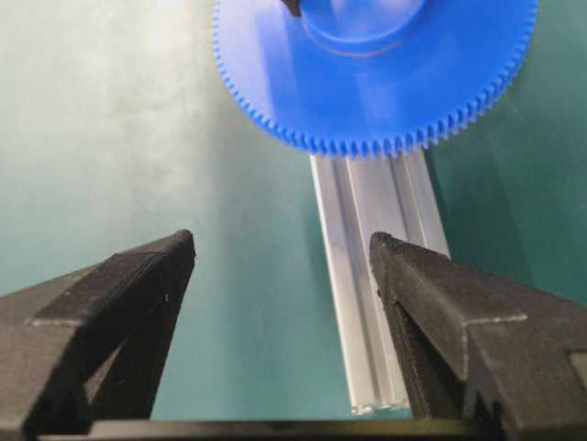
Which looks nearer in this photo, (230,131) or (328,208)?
(328,208)

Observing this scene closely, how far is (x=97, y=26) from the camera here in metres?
0.417

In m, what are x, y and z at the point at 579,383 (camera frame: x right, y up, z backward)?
(0.038, -0.020, -0.078)

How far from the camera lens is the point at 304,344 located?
0.992 feet

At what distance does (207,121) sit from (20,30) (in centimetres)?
16.7

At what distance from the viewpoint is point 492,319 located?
9.0cm

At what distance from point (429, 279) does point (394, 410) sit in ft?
0.625

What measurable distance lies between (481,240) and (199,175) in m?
0.164

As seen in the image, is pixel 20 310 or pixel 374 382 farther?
pixel 374 382

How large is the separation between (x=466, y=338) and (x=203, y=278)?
0.245 meters

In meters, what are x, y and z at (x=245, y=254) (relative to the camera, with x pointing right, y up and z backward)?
(-0.025, -0.014, -0.328)

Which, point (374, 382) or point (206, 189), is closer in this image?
point (374, 382)

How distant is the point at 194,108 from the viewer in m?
0.376

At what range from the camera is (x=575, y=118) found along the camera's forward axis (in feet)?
1.127

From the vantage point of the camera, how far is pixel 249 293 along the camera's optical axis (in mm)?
318

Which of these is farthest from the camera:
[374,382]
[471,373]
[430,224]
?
[430,224]

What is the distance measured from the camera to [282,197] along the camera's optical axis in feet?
1.118

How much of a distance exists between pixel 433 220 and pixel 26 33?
1.036 ft

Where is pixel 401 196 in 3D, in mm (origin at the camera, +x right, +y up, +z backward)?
(58, 17, -309)

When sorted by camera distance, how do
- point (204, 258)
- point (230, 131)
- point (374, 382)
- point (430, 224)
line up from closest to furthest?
point (374, 382) → point (430, 224) → point (204, 258) → point (230, 131)

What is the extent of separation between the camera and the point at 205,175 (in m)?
0.353

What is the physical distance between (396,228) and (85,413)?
0.221 metres

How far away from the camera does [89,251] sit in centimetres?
33.9
